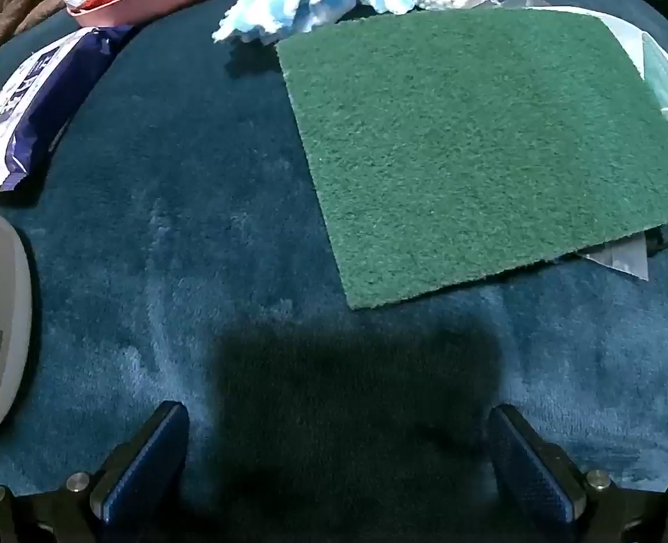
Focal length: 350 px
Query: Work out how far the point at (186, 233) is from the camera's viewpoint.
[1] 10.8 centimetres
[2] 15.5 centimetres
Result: [1]
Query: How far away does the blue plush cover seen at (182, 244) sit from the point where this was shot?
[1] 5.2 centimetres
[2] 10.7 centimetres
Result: [2]
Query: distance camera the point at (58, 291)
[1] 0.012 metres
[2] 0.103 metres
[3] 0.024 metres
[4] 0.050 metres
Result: [2]
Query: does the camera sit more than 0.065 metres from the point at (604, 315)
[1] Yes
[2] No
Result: [1]
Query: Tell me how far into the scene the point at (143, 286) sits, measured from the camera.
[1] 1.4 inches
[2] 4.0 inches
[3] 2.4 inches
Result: [2]
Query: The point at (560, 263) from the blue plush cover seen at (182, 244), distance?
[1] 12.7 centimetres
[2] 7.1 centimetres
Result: [1]
